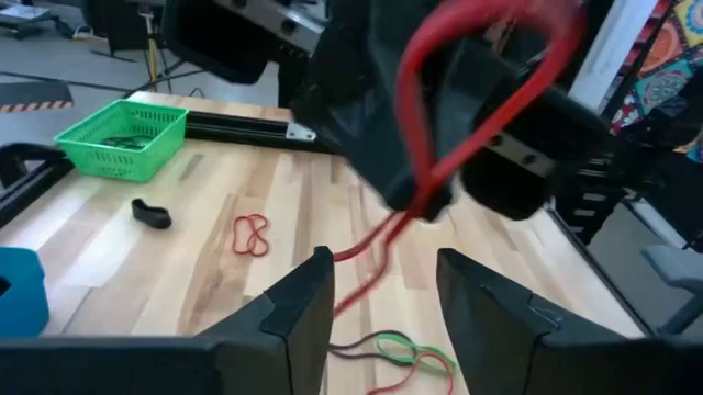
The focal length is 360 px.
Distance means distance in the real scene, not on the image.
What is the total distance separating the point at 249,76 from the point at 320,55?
1.51 inches

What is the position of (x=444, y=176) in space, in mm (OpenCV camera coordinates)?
(21, -6, 84)

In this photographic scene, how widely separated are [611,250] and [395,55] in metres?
2.398

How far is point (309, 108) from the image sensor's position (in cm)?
13.5

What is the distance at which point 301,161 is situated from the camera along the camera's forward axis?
59.7 cm

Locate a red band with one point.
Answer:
[252, 233]

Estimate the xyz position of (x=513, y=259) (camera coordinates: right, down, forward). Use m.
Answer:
(0.212, 0.078, 0.474)

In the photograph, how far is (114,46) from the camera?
325.2cm

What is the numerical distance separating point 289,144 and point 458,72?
527 millimetres

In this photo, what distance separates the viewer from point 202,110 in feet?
2.230

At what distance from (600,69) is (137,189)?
148.47 inches

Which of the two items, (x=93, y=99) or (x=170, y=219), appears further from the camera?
(x=93, y=99)

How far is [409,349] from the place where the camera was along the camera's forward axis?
34.1 centimetres

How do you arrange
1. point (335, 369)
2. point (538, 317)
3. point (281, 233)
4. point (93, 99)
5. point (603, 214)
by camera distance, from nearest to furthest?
point (538, 317)
point (335, 369)
point (281, 233)
point (603, 214)
point (93, 99)

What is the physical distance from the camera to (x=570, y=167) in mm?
160

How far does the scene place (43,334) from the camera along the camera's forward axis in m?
0.299

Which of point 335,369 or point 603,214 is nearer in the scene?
point 335,369

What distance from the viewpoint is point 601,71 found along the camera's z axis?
309.6cm
